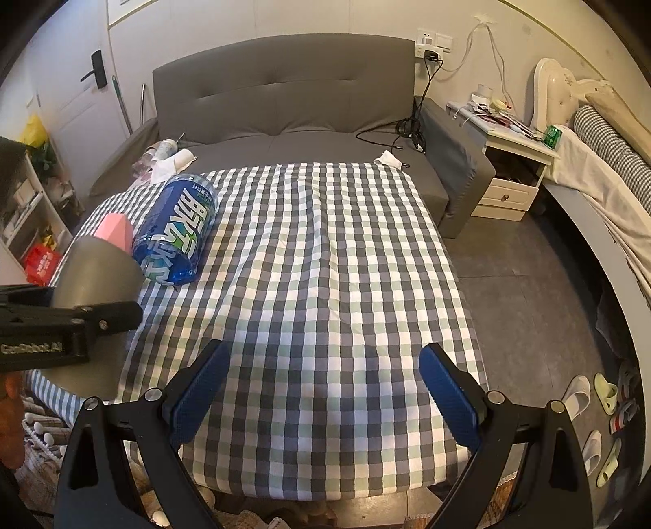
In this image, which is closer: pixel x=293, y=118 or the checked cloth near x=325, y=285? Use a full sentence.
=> Of the checked cloth near x=325, y=285 and pixel x=293, y=118, the one nearer the lens is the checked cloth near x=325, y=285.
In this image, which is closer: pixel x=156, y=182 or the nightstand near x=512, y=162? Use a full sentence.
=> Of the nightstand near x=512, y=162 and pixel x=156, y=182, the one nearer the lens is pixel x=156, y=182.
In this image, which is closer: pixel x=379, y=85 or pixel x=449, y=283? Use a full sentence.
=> Of pixel x=449, y=283 and pixel x=379, y=85, the one nearer the lens is pixel x=449, y=283.
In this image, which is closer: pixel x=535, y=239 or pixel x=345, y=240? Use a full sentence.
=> Of pixel x=345, y=240 and pixel x=535, y=239, the one nearer the lens is pixel x=345, y=240.
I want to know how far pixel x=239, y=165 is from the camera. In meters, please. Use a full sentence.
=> Pixel x=239, y=165 sits 0.762 m from the camera.
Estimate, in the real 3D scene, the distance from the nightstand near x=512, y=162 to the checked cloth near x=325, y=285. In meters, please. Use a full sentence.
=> The segment joining the nightstand near x=512, y=162 and the checked cloth near x=325, y=285 has a length of 1.410 m.
